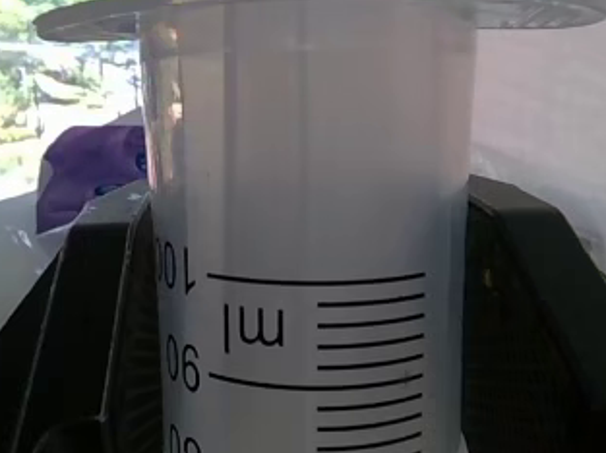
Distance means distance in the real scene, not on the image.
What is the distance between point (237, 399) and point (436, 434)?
2.2 centimetres

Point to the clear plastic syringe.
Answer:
(301, 293)

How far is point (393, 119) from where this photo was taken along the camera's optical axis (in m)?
0.08

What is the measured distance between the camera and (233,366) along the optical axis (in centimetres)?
8.0

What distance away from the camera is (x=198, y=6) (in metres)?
0.07

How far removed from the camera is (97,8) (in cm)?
7.5

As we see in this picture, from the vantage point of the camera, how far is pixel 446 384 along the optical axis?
0.09 metres

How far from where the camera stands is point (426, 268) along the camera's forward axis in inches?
3.19

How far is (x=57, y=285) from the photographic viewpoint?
7.3 centimetres

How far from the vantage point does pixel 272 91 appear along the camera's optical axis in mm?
75

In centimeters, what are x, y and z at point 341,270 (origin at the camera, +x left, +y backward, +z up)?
(-0.4, -7.7, -0.4)

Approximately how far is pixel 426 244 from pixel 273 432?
0.03 meters

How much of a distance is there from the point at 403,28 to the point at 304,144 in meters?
0.01

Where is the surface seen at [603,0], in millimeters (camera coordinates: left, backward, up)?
(-31, -83, 24)
